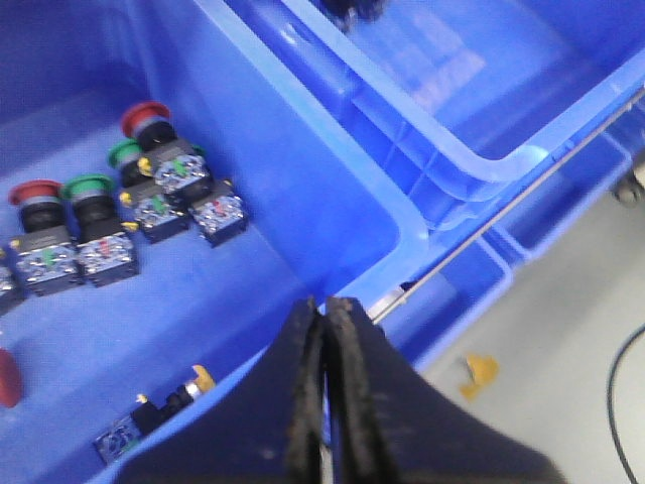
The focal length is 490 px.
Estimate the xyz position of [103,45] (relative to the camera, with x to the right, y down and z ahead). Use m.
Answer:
(-0.185, -0.146, 0.419)

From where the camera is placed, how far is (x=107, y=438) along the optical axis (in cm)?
30.4

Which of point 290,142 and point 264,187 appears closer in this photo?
point 290,142

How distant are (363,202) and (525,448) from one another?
0.678 feet

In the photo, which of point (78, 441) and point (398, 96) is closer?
point (398, 96)

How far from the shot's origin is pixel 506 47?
593 mm

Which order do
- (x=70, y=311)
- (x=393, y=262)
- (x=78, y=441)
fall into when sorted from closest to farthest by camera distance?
(x=393, y=262)
(x=78, y=441)
(x=70, y=311)

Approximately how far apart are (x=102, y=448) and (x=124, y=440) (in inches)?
0.54

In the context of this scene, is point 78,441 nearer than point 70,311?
Yes

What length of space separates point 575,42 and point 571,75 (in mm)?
54

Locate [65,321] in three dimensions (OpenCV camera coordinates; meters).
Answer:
(-0.183, 0.072, 0.354)

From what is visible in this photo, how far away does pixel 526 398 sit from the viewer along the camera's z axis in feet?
4.214

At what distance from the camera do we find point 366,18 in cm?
56.9

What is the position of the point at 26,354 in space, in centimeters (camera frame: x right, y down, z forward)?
(-20.1, 9.1, 33.8)

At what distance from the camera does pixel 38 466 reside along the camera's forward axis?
0.303 meters

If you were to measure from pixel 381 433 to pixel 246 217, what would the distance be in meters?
0.337

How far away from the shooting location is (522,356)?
4.428ft

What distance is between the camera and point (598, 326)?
4.659 feet

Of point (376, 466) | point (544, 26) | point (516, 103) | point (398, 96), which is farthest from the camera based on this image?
point (544, 26)

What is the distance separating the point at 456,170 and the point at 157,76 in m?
0.259

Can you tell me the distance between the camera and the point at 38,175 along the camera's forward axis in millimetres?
403

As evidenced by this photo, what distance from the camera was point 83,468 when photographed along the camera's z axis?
1.012 feet

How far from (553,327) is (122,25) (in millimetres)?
1370
